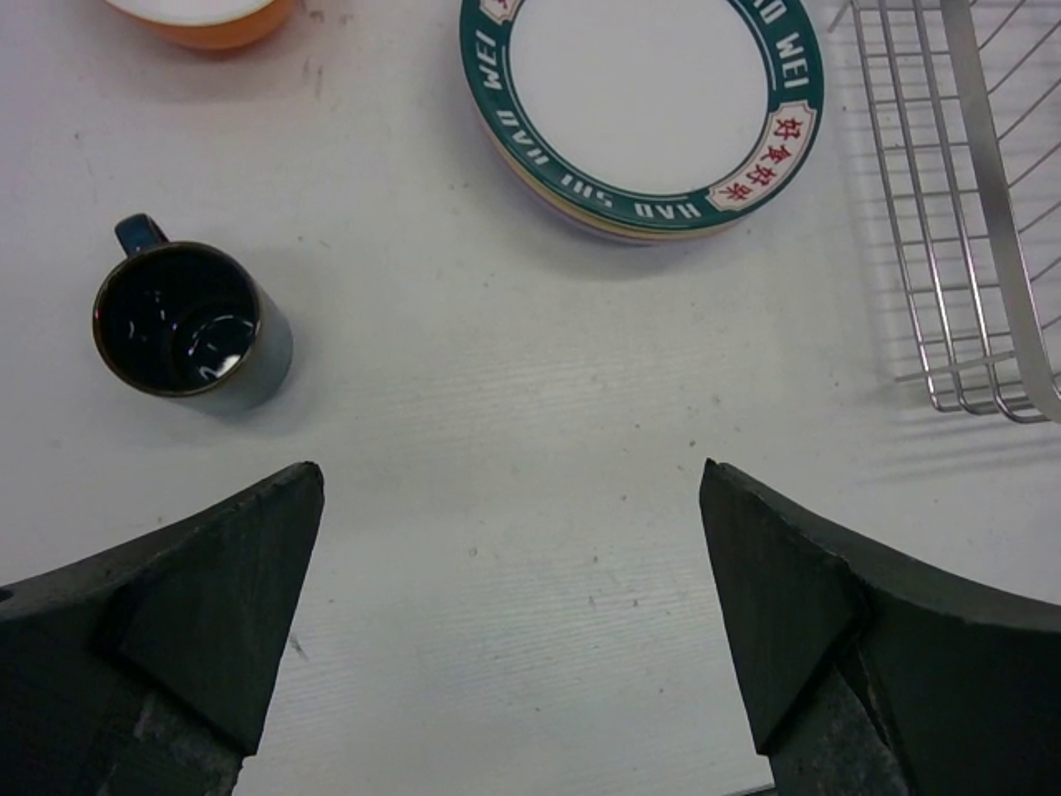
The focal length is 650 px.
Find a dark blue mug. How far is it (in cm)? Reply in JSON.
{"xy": [186, 327], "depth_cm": 31.1}
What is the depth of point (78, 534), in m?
0.31
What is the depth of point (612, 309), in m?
0.37
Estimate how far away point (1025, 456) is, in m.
0.40
